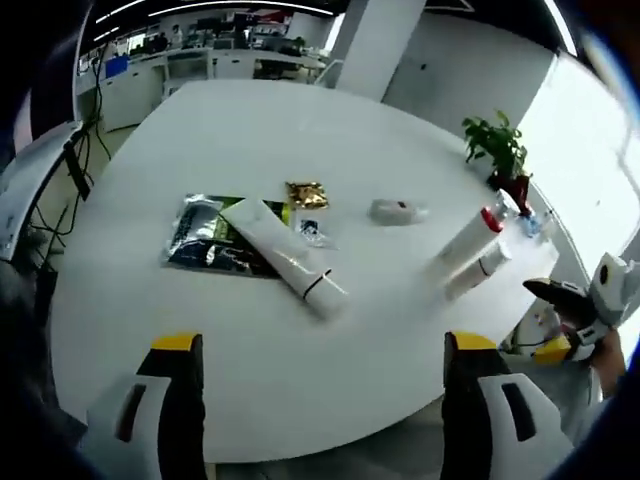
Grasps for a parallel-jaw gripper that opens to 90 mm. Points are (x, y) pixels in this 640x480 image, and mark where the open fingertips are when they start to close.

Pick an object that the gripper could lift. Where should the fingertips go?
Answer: [[254, 263], [300, 234]]

